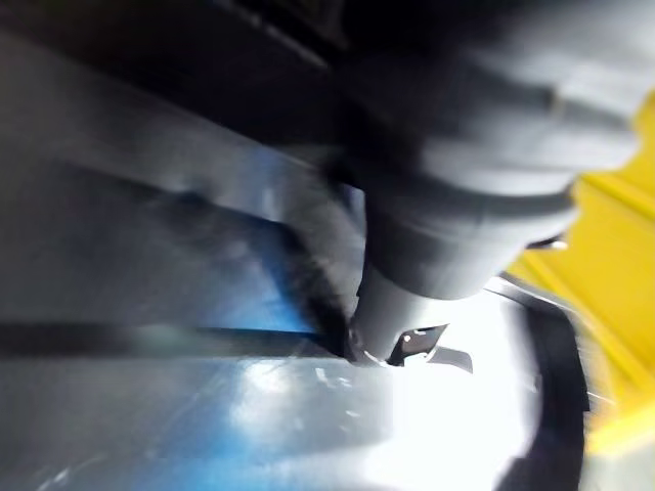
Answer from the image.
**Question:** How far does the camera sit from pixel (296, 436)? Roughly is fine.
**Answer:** 0.12 m

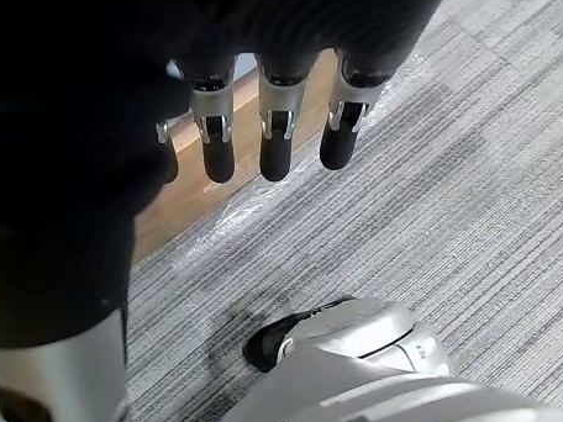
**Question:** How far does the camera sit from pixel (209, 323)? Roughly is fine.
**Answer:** 0.54 m

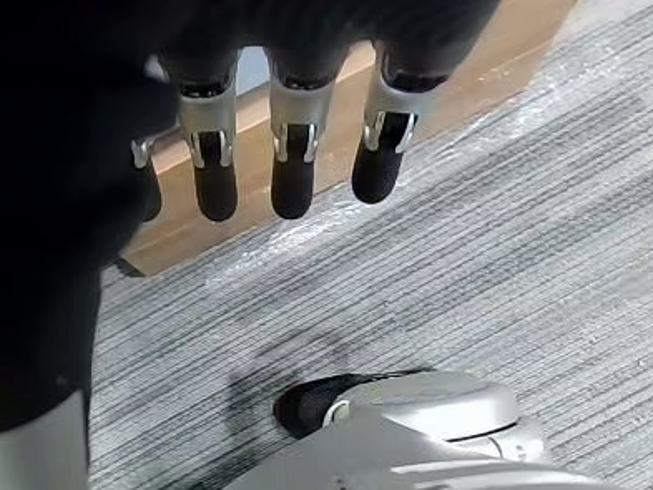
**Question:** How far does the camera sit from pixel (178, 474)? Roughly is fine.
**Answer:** 0.52 m

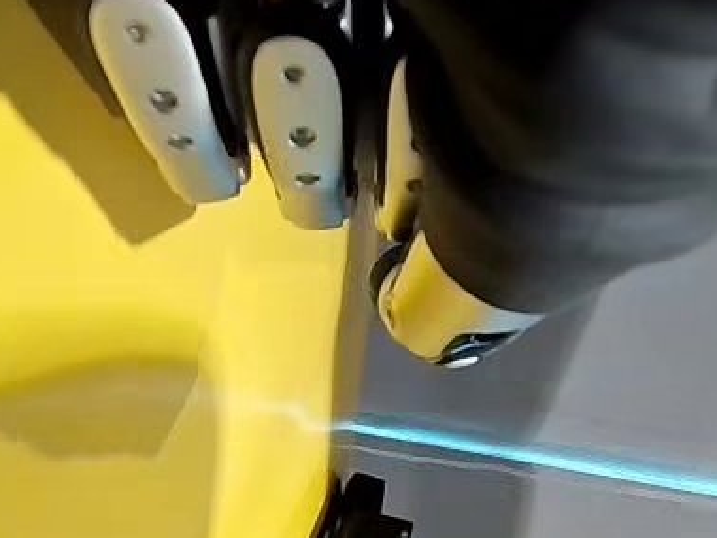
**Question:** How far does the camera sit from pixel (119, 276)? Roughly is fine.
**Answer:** 0.13 m

